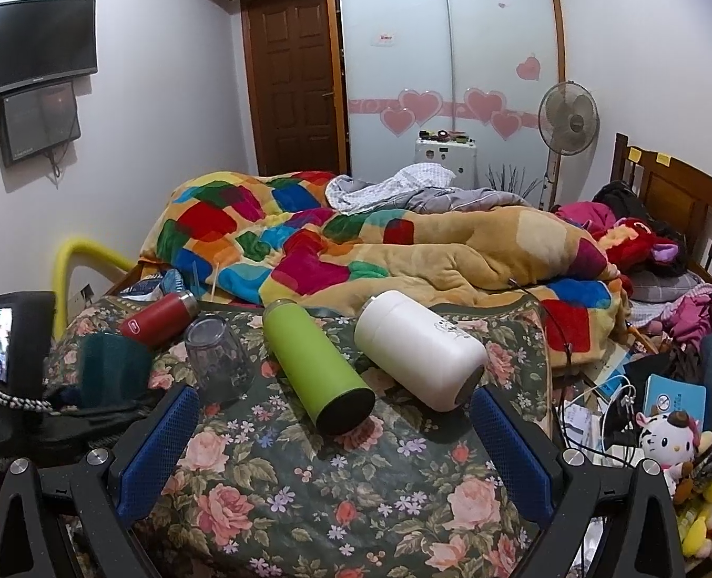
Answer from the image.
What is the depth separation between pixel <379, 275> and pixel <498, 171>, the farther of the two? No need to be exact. ~4 ft
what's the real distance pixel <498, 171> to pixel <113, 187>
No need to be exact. ~8 ft
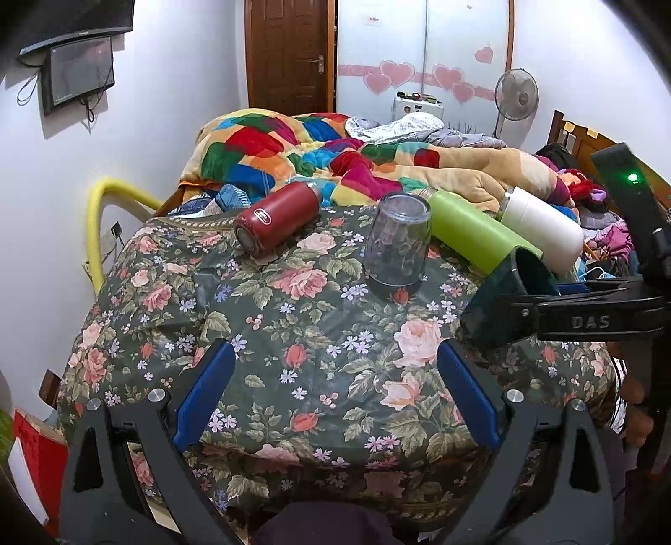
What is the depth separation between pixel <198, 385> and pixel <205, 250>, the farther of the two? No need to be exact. ~1 ft
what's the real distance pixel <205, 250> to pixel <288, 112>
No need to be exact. ~8 ft
